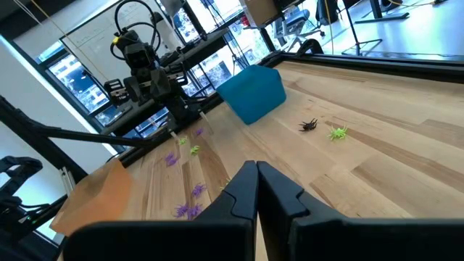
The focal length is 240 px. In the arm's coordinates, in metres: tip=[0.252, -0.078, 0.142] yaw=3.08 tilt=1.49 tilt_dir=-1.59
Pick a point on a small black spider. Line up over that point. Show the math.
Small black spider: at (308, 127)
Where the gripper would land: below the picture
Gap right in the picture ≈ 0.043 m
Gap up in the picture ≈ 0.266 m
Picture right, in the arm's axes = (cos(yaw), sin(yaw)) = (cos(3.08), sin(3.08)) = (-0.998, 0.062)
Picture up, in the arm's axes = (-sin(yaw), cos(yaw)) = (-0.062, -0.998)
Move = gap right × picture right + gap up × picture up = 0.043 × (-0.998, 0.062) + 0.266 × (-0.062, -0.998) = (-0.059, -0.263) m
New position = tip + move = (0.252, -0.078) + (-0.059, -0.263) = (0.193, -0.341) m
Length of the move = √((-0.059)² + (-0.263)²) = 0.270 m
Already lined up (within 0.02 m)? 0.270 ≥ 0.02, so no
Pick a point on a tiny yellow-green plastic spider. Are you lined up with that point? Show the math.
Tiny yellow-green plastic spider: at (337, 134)
Where the gripper would land: below the picture
Gap right in the picture ≈ 0.073 m
Gap up in the picture ≈ 0.216 m
Picture right, in the arm's axes = (cos(yaw), sin(yaw)) = (cos(3.08), sin(3.08)) = (-0.998, 0.062)
Picture up, in the arm's axes = (-sin(yaw), cos(yaw)) = (-0.062, -0.998)
Move = gap right × picture right + gap up × picture up = 0.073 × (-0.998, 0.062) + 0.216 × (-0.062, -0.998) = (-0.086, -0.211) m
New position = tip + move = (0.252, -0.078) + (-0.086, -0.211) = (0.166, -0.289) m
Length of the move = √((-0.086)² + (-0.211)²) = 0.228 m
Lined up (within 0.02 m)? 0.228 ≥ 0.02, so no
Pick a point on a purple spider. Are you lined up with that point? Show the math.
Purple spider: at (200, 188)
Where the gripper would land: below the picture
Gap right in the picture ≈ -0.173 m
Gap up in the picture ≈ 0.244 m
Picture right, in the arm's axes = (cos(yaw), sin(yaw)) = (cos(3.08), sin(3.08)) = (-0.998, 0.062)
Picture up, in the arm's axes = (-sin(yaw), cos(yaw)) = (-0.062, -0.998)
Move = gap right × picture right + gap up × picture up = -0.173 × (-0.998, 0.062) + 0.244 × (-0.062, -0.998) = (0.158, -0.254) m
New position = tip + move = (0.252, -0.078) + (0.158, -0.254) = (0.410, -0.332) m
Length of the move = √(0.158² + (-0.254)²) = 0.299 m
Lined up (within 0.02 m)? 0.299 ≥ 0.02, so no
